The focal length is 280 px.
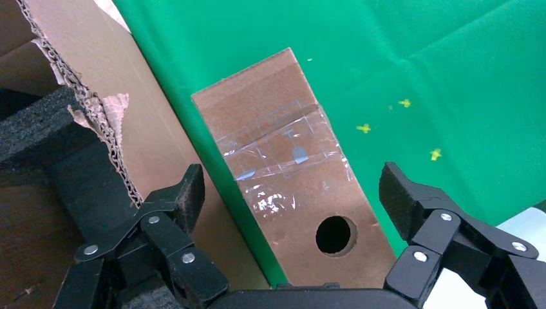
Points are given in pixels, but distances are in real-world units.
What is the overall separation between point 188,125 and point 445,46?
1.144 feet

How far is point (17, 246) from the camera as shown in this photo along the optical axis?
0.32m

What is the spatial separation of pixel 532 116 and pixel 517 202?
0.392 ft

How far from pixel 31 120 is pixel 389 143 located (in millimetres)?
414

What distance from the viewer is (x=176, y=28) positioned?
344 millimetres

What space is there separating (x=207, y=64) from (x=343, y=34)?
6.97 inches

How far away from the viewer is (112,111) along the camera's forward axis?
0.16m

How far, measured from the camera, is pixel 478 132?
0.38m

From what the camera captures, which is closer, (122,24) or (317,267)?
(317,267)

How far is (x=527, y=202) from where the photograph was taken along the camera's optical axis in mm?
389

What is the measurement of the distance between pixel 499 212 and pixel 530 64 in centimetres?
20.4

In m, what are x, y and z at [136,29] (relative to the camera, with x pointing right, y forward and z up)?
(-0.169, 0.341, 0.157)

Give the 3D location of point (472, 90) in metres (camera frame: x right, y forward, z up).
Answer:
(0.265, 0.371, 0.090)

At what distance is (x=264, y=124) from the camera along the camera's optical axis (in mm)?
157

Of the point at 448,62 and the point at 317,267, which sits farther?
the point at 448,62

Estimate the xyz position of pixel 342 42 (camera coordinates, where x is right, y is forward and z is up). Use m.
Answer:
(0.088, 0.356, 0.147)

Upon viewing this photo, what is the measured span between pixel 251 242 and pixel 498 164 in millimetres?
355

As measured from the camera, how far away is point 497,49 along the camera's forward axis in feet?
1.21

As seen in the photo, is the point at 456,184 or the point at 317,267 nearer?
the point at 317,267

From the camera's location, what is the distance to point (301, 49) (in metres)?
0.35

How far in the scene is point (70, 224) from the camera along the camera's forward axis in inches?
15.10
